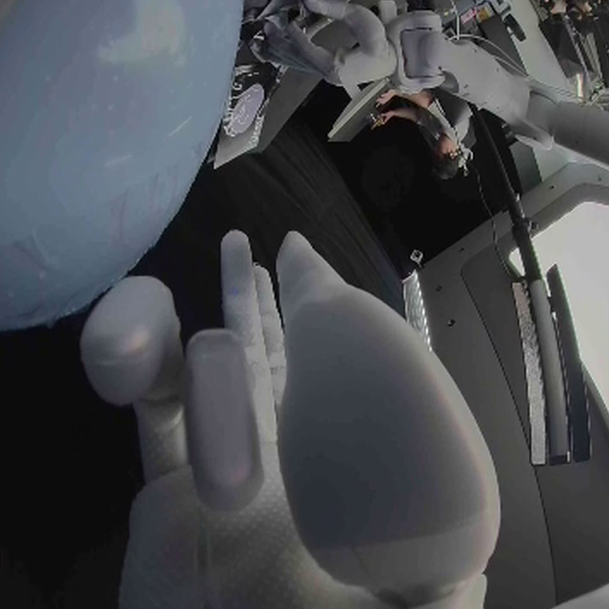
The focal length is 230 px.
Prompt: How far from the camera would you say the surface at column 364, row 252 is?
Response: ~219.1 centimetres.

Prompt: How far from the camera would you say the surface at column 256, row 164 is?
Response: ~126.3 centimetres.

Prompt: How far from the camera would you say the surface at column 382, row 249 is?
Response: ~285.8 centimetres.

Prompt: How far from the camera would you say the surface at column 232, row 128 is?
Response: ~38.8 centimetres.

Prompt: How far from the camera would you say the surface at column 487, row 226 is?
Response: ~216.9 centimetres.

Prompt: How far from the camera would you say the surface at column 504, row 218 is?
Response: ~198.5 centimetres.

